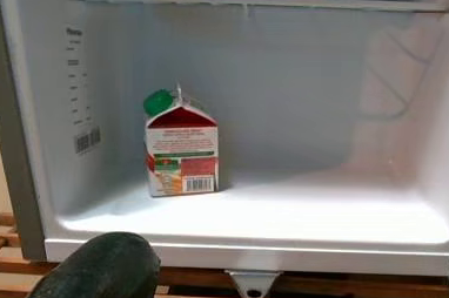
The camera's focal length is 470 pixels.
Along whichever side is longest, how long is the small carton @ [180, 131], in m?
0.105 m
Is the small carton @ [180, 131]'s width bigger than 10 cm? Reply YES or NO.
NO
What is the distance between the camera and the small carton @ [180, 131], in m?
0.450 m
